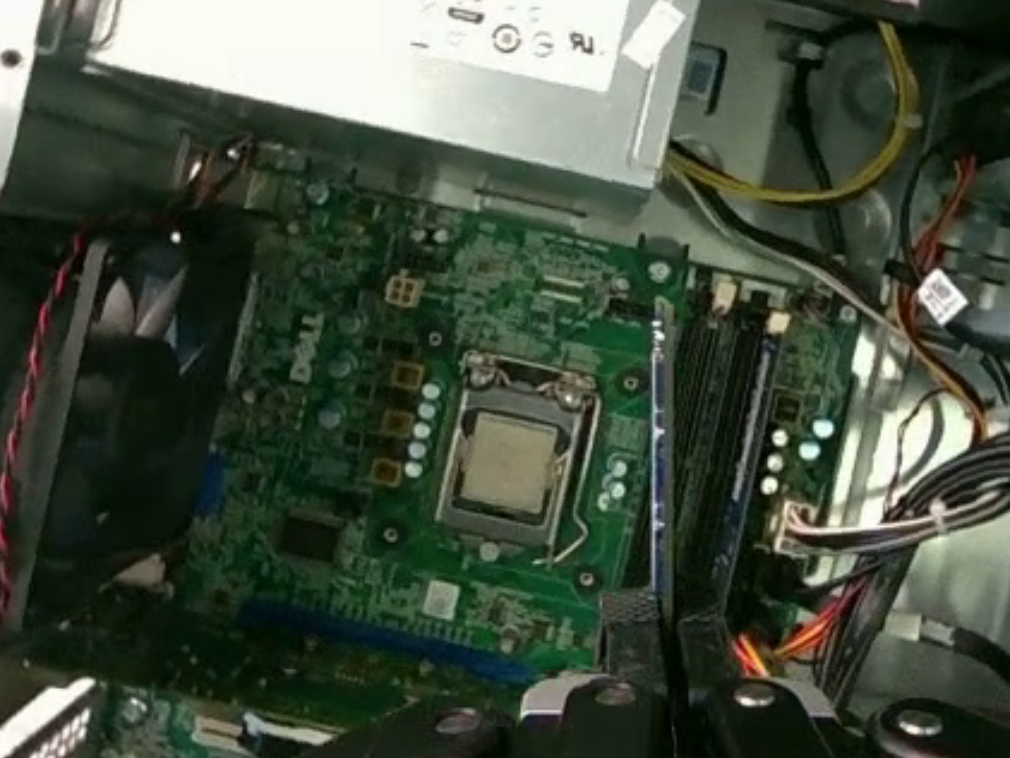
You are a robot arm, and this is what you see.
What's the real length of the CPU socket, longest dimension? 66 mm
Would you say the CPU socket is wider than 20 mm? Write 1 for yes and 0 for no. 1
For this image, determine the depth of the CPU socket. 349 mm
